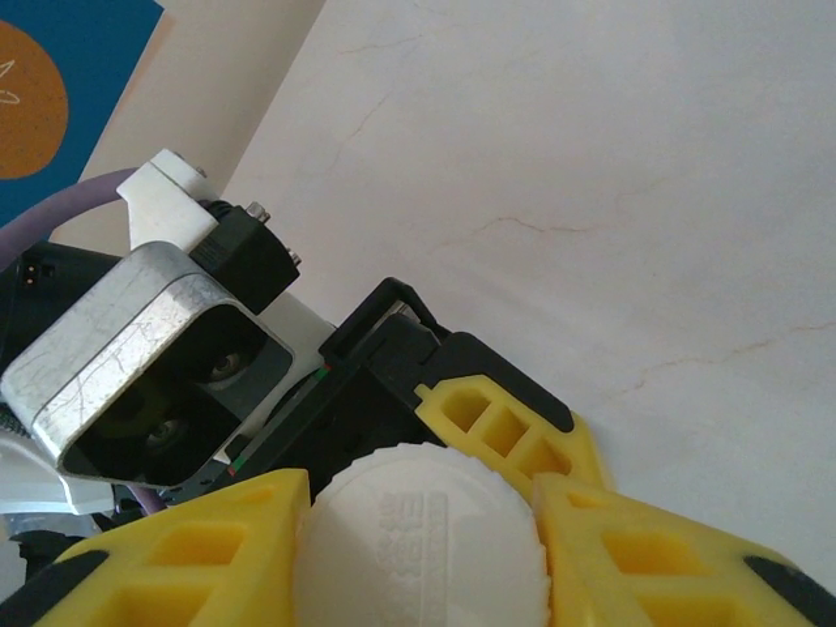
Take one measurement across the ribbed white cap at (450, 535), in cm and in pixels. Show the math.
Physical size ~ 3.8 cm
Edges: (302, 535), (537, 535)
Size in pixels = 537 - 302 = 235 px
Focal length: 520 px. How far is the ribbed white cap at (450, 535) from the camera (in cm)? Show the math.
Depth = focal length * physical size / size in pixels = 520 * 3.8 / 235 = 8.4 cm
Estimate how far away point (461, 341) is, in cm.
14.0
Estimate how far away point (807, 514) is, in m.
0.23
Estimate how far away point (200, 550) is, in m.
0.07
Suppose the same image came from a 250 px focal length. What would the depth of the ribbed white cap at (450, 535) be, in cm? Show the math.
Depth = focal length * physical size / size in pixels = 250 * 3.8 / 235 = 4.0 cm
